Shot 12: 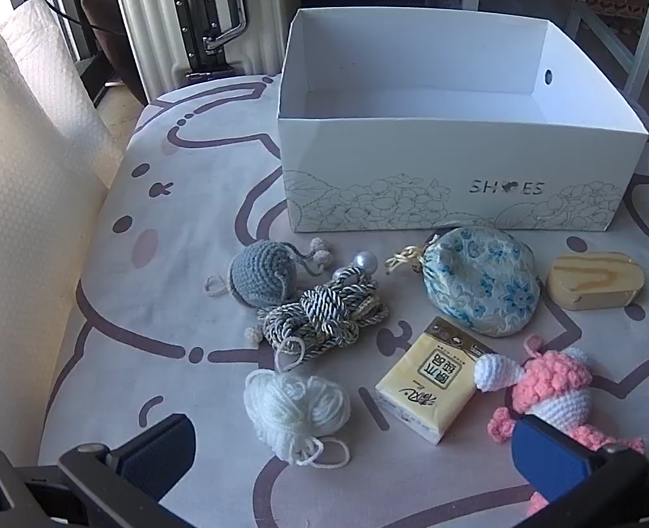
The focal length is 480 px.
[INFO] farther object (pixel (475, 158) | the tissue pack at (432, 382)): Pixel (475, 158)
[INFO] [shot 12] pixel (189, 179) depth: 497 mm
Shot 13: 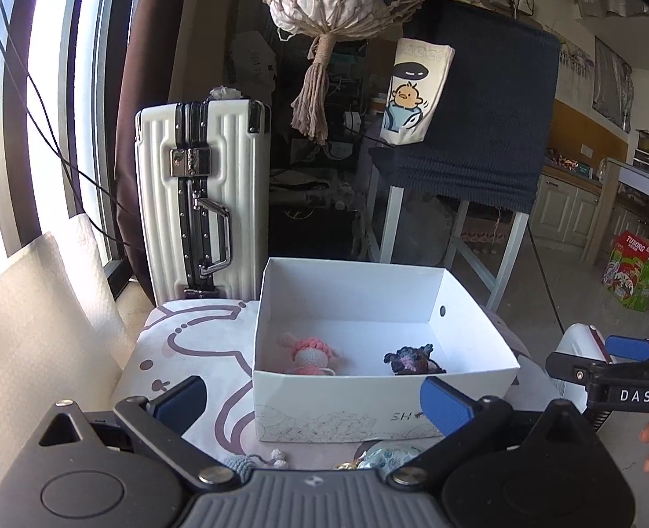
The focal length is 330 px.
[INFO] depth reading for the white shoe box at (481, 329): 423 mm
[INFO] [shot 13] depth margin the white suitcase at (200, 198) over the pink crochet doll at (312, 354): 101 mm
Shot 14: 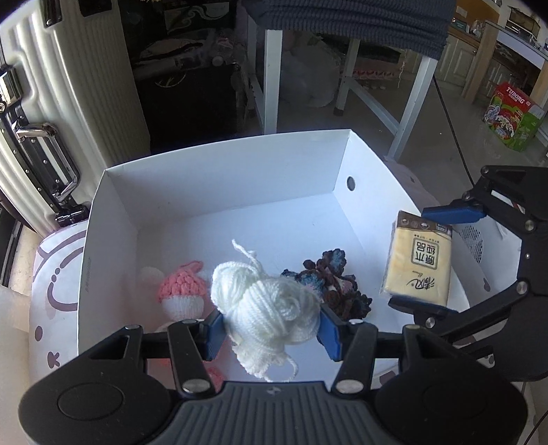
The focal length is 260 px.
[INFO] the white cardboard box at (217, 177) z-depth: 311 mm
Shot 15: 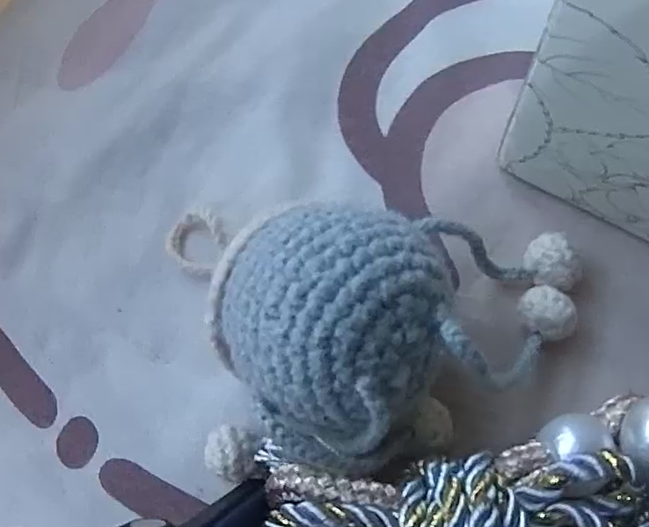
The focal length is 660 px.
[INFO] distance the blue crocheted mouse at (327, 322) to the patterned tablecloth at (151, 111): 117 mm
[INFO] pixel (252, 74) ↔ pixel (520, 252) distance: 100 mm
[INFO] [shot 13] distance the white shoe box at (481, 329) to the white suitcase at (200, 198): 491 mm
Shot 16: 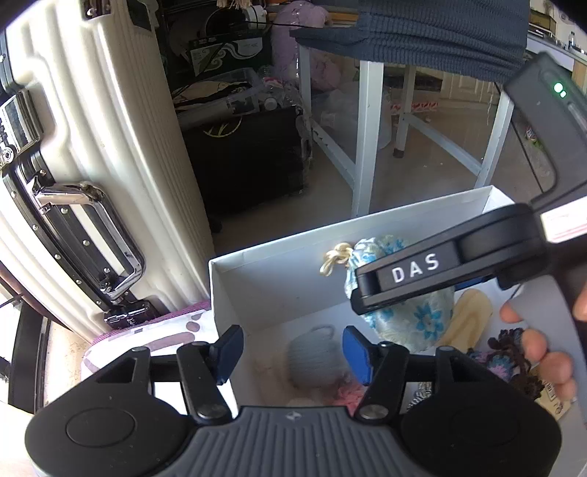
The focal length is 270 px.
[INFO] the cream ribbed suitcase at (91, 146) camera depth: 153 mm
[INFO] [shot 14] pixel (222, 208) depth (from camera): 358 mm
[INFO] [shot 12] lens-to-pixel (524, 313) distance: 339 mm
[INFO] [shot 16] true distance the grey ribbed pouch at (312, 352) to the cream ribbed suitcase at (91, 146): 256 mm
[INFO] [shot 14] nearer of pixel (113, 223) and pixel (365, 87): Pixel (113, 223)
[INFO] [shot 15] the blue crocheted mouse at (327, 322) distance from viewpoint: 118 mm
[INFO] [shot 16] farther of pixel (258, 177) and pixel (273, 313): Pixel (258, 177)
